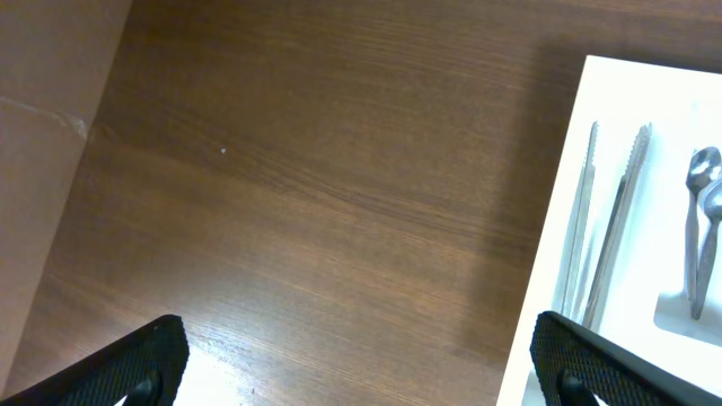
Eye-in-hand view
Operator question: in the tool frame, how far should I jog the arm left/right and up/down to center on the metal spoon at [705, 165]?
Right: 31.2 cm, down: 4.1 cm.
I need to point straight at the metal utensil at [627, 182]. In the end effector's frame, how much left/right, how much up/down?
Right: 25.5 cm, down: 6.2 cm.
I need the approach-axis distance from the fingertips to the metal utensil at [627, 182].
25.2 cm.
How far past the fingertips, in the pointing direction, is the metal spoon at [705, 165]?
24.1 cm.
